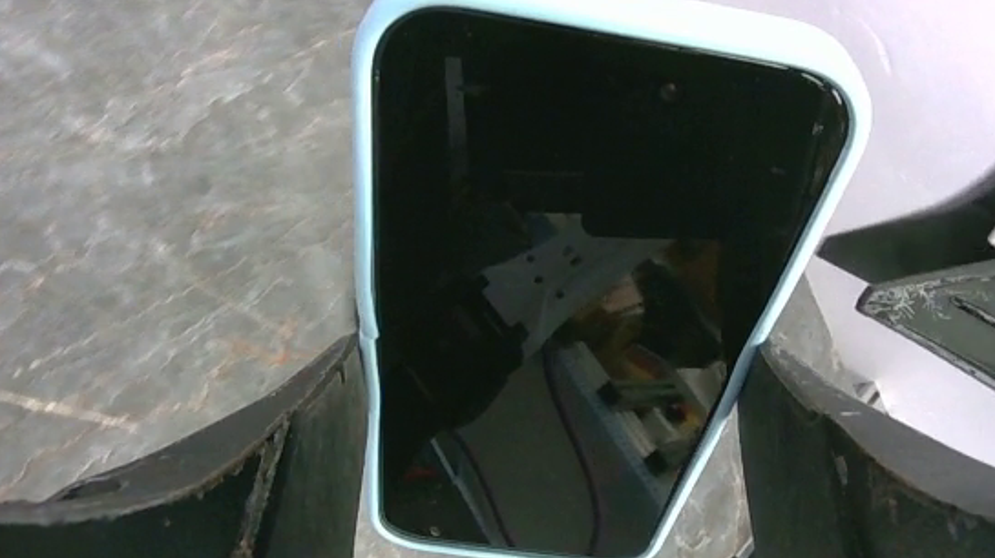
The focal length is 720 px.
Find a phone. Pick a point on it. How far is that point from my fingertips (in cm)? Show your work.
Where the fingertips would meet: at (563, 343), depth ≈ 14.9 cm
Phone: at (603, 170), depth ≈ 11.2 cm
Ahead = object depth - fingertip depth = 11.2 - 14.9 = -3.7 cm
Right of the fingertips ≈ 0.7 cm
Down from the fingertips ≈ -3.2 cm
Distance = √(ahead² + right² + down²) = √((-3.7)² + 0.7² + (-3.2)²) = 4.9 cm
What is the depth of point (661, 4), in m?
0.10
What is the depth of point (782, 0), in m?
0.83
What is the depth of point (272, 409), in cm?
10.1
